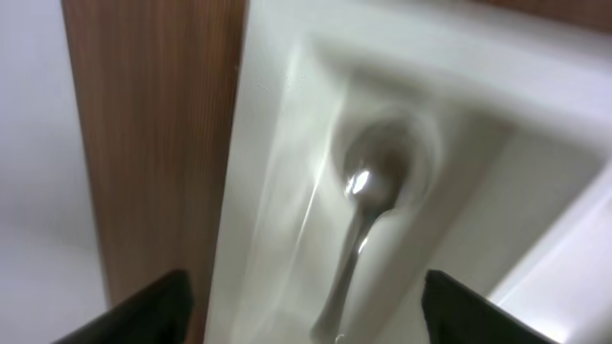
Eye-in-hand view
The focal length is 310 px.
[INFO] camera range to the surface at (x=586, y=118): 8.0 centimetres
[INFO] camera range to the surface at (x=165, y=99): 20.5 centimetres
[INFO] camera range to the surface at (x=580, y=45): 11.2 centimetres
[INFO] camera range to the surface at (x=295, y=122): 13.3 centimetres
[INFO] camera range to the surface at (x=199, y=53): 17.9 centimetres
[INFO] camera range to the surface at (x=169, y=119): 21.0 centimetres
